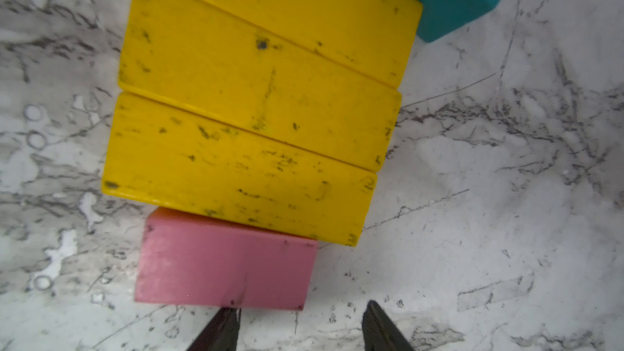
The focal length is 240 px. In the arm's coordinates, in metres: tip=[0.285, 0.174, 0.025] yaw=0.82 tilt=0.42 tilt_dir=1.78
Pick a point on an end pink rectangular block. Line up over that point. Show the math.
End pink rectangular block: at (214, 262)
Spot straight below the gripper: (297, 297)
Gap right in the picture ≈ -0.033 m
Gap up in the picture ≈ 0.027 m
Picture right, in the arm's axes = (cos(yaw), sin(yaw)) = (cos(0.82), sin(0.82)) = (0.682, 0.731)
Picture up, in the arm's axes = (-sin(yaw), cos(yaw)) = (-0.731, 0.682)
Move = gap right * picture right + gap up * picture up = -0.033 * (0.682, 0.731) + 0.027 * (-0.731, 0.682) = (-0.042, -0.006) m
Target = tip + move = (0.285, 0.174) + (-0.042, -0.006) = (0.243, 0.168) m
Distance to move = sqrt((-0.042)^2 + (-0.006)^2) = 0.042 m
Lined up before moving (within 0.02 m)? 0.042 >= 0.02, so no
